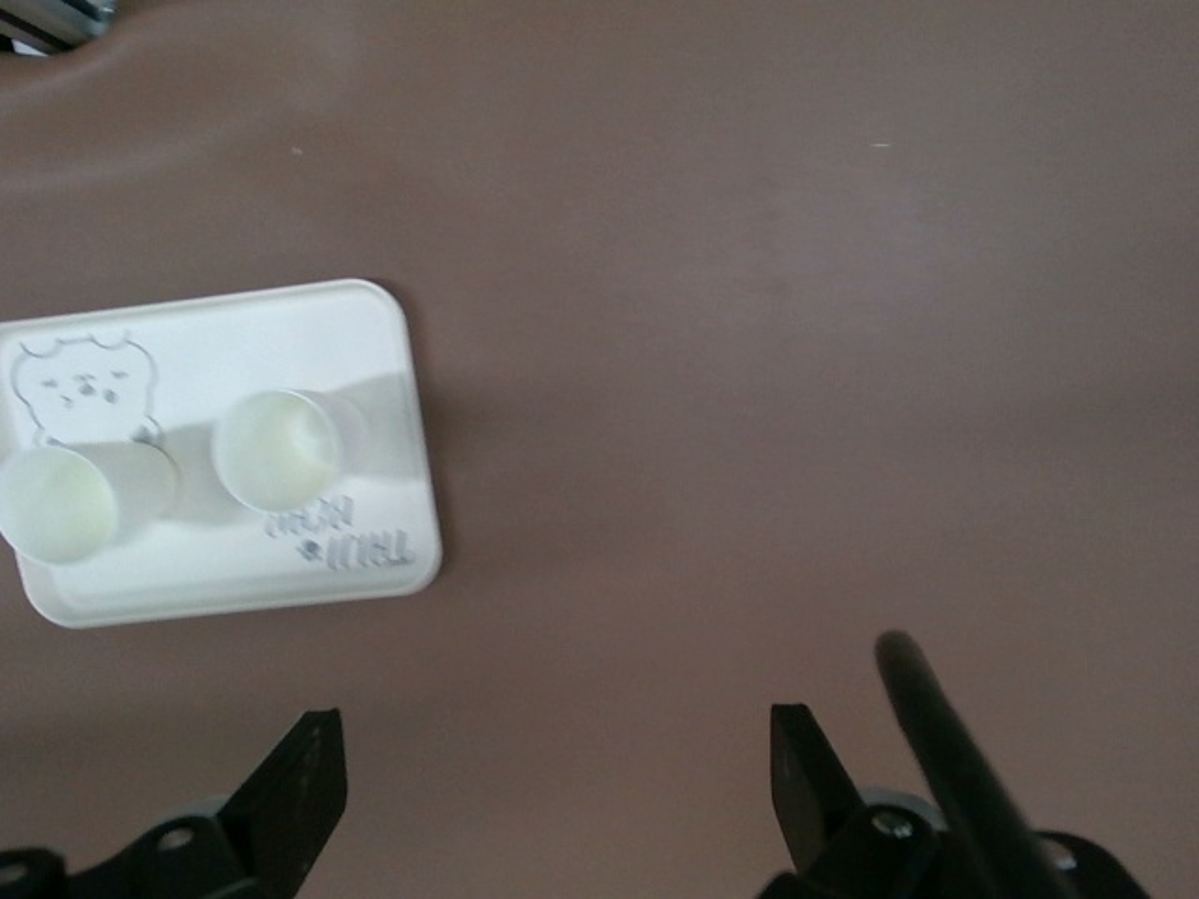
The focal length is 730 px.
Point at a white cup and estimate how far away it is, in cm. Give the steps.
Pixel: (72, 501)
Edges: (85, 446), (91, 555)
Size in the image = √((91 − 85)² + (555 − 446)²) = 109 px
Physical size ≈ 6.7 cm
Depth = focal length × physical size / size in the image = 730 × 6.7 / 109 = 44.9 cm
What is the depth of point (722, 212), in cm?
47.7
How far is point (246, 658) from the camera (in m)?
0.54
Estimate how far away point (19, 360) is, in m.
0.51
